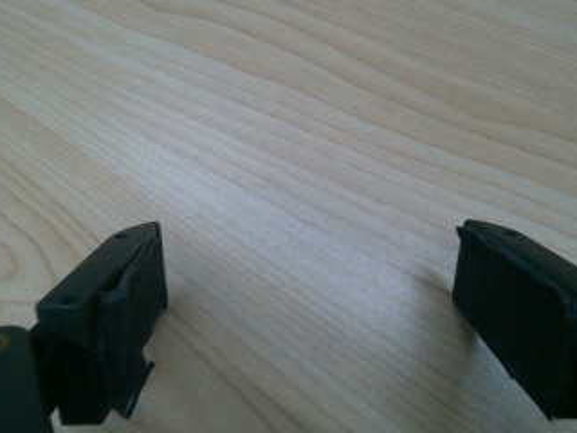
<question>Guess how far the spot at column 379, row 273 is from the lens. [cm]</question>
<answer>11 cm</answer>
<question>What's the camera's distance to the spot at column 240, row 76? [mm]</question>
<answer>146 mm</answer>
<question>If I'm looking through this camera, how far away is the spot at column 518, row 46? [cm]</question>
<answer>16 cm</answer>
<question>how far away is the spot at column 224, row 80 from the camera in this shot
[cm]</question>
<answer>14 cm</answer>
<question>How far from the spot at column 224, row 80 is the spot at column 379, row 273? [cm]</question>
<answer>9 cm</answer>
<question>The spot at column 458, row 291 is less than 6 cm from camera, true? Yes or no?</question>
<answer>no</answer>
